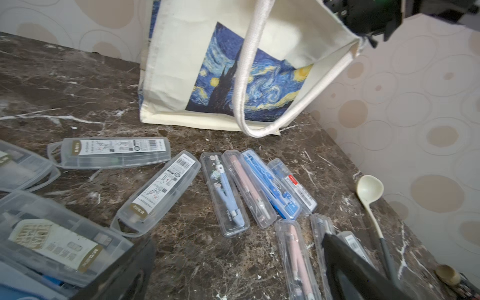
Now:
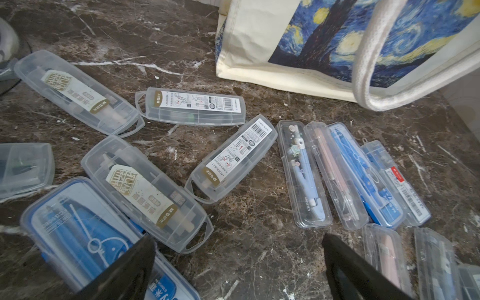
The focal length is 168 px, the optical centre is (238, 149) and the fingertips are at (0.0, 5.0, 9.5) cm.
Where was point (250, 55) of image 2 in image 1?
[169, 105]
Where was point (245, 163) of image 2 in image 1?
[172, 192]
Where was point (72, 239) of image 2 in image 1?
out of view
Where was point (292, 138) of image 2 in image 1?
[213, 165]
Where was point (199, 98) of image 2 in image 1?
[123, 142]
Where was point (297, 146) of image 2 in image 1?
[217, 171]
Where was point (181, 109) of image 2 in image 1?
[104, 154]
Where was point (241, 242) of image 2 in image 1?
[174, 264]
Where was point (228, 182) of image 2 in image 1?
[157, 213]
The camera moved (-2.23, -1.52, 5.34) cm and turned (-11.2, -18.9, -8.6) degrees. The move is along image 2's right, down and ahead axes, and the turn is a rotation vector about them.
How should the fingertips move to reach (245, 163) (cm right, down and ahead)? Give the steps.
In image 1: (172, 192)
Lens distortion: small
Corrected for the turn = (172, 192) rotated by (11.2, 18.9, 8.6) degrees = (229, 151)
Parallax in x = 229 - 245 = -16 px
Pixels from centre = 229 - 238 = -9 px
Depth = (focal length * move right - pixels from centre * move ahead) / parallax = (168 * (-2.23) - (-9) * 5.34) / (-16) = (-374.64 - (-48.06)) / (-16) = -326.58 / (-16) = 20.4 cm
Right of the camera ≈ 0.9 cm
Down from the camera ≈ 1.5 cm
Offset = (right, down, depth) - fingertips = (0.9, 1.5, 20.4) - (0.0, 5.0, 9.5) = (0.9, -3.5, 10.9) cm
Between the fingers? no
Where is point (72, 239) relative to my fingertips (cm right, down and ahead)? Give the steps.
In image 1: out of view, so can't triangulate
Estimated depth ≈ 13.3 cm
Right of the camera ≈ -13.2 cm
Down from the camera ≈ 6.7 cm
Offset = (right, down, depth) - fingertips = (-13.2, 6.7, 13.3) - (0.0, 5.0, 9.5) = (-13.2, 1.7, 3.8) cm
Between the fingers? no
